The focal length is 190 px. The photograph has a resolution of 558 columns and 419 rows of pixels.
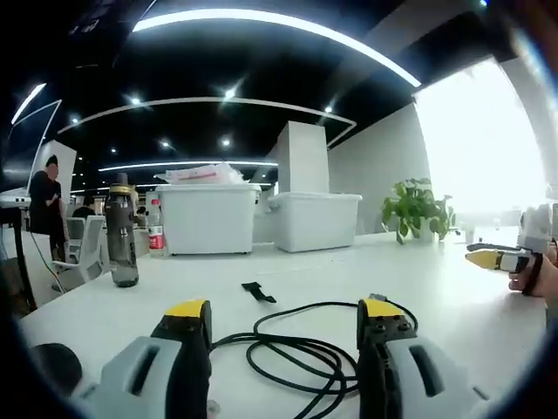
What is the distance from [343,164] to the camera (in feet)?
13.253

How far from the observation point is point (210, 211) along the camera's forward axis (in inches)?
26.16

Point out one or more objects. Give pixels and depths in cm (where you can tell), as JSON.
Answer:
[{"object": "green plant", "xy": [418, 209], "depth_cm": 68.7}, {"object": "dark bottle", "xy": [122, 236]}, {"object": "black cable", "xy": [296, 349]}, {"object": "small black strap", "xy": [258, 292], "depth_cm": 32.6}]

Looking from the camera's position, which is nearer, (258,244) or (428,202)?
(428,202)

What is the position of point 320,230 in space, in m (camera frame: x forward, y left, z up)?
(0.762, -0.149, -0.076)

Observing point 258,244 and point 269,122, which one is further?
point 269,122

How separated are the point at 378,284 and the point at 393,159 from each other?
2.975 meters

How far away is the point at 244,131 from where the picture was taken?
376.3cm

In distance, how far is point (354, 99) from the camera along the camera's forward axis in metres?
2.605

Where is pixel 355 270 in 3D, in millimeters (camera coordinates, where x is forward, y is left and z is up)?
(448, -187, -152)

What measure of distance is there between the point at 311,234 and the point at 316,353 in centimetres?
61.5

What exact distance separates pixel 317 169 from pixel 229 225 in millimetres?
2723

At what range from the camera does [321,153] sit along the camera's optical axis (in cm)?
321.6

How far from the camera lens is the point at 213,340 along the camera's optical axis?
16.7 centimetres

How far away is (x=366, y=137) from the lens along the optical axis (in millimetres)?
3225

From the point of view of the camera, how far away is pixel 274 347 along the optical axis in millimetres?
157

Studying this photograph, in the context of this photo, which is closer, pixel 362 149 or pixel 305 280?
pixel 305 280

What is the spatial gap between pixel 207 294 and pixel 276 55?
2.731 metres
